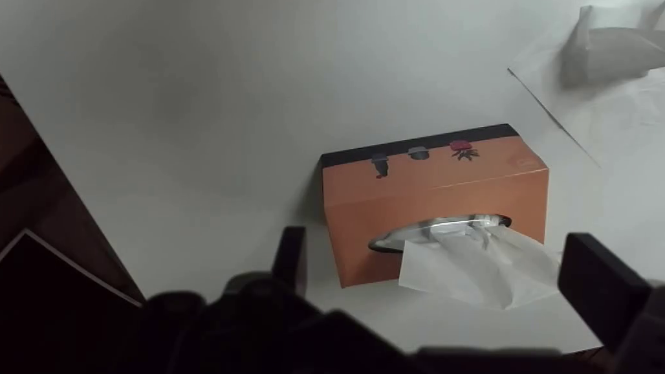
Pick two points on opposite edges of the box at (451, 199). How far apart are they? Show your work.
Actual size ≈ 23.2 cm
Endpoints: (326, 221), (547, 184)
Apparent size = √((547 − 326)² + (221 − 184)²) = 224 px
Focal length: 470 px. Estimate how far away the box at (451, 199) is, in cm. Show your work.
Depth = focal length × actual size / apparent size = 470 × 23.2 / 224 = 48.7 cm
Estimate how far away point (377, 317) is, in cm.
74.9
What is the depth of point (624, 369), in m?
0.082
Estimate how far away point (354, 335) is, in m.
0.092
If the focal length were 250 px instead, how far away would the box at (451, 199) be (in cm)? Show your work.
Depth = focal length × actual size / apparent size = 250 × 23.2 / 224 = 25.9 cm
